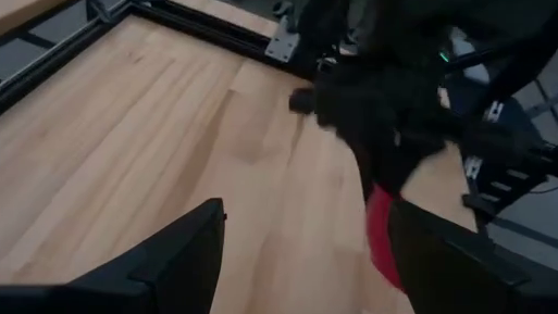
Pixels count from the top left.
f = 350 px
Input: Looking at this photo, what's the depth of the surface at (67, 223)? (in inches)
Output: 16 inches
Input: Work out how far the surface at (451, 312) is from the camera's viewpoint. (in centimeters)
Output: 7 centimeters
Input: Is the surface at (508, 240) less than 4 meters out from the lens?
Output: yes
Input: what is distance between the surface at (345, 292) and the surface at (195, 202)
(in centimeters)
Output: 23 centimeters
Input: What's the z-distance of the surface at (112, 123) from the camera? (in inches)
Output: 20 inches
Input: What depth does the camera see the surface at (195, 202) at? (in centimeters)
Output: 47 centimeters
